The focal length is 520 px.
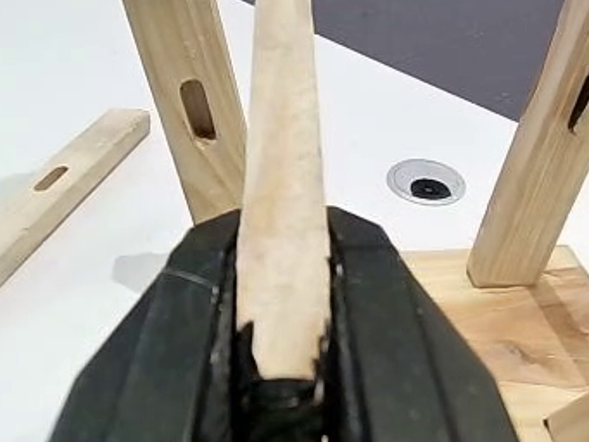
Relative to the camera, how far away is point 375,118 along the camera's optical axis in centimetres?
47.0

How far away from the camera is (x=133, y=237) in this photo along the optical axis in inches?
13.75

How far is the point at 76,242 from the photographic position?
1.127 ft

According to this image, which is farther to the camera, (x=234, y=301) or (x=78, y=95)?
(x=78, y=95)

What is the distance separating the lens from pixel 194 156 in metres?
0.233

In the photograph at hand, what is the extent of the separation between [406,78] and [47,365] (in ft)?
1.364

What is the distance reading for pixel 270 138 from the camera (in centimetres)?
9.0

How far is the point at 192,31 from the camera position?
20.4cm

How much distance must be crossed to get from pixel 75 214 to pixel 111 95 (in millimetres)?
179

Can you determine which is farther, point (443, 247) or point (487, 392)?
point (443, 247)

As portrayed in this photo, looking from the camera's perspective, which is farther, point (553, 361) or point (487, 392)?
point (553, 361)

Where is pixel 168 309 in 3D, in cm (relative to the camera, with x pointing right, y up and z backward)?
(-1.6, -1.1, -6.7)

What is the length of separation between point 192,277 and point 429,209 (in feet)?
1.065

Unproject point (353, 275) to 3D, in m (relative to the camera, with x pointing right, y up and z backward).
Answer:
(0.008, -0.007, -0.072)

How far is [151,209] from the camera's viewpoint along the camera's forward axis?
37.2 centimetres

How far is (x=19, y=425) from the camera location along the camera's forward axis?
0.820ft

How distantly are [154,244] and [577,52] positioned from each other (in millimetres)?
261

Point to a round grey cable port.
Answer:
(430, 189)
